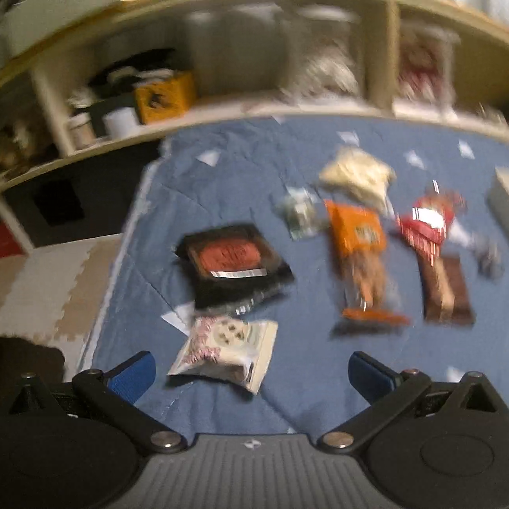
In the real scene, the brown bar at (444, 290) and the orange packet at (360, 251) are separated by 3.6 inches, point to point.
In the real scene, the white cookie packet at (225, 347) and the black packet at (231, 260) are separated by 2.8 inches, point to point.
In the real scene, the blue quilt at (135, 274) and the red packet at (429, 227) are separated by 11.9 inches, point to point.
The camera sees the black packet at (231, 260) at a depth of 9.0 inches.
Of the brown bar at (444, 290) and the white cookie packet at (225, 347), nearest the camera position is the white cookie packet.
